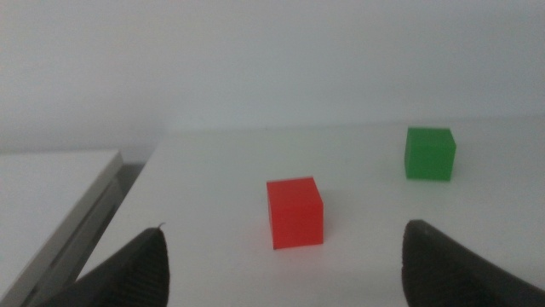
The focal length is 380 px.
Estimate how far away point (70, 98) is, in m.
0.64
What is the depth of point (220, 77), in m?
0.61
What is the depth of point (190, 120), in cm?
65.1
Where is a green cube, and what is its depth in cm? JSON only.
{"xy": [430, 153], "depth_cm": 45.9}
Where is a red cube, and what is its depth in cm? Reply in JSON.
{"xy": [295, 211], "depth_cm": 36.4}
